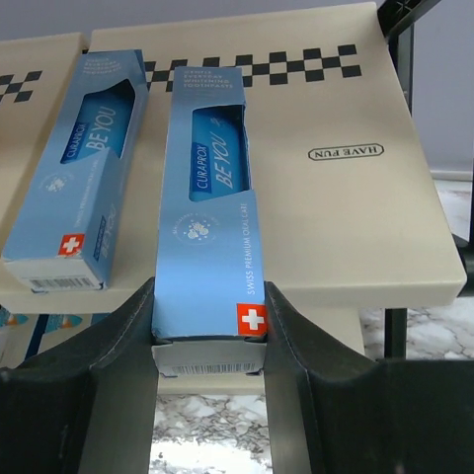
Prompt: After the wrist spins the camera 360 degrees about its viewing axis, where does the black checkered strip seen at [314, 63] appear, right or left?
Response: Right.

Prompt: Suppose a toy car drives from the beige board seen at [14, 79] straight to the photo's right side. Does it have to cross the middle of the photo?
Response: Yes.

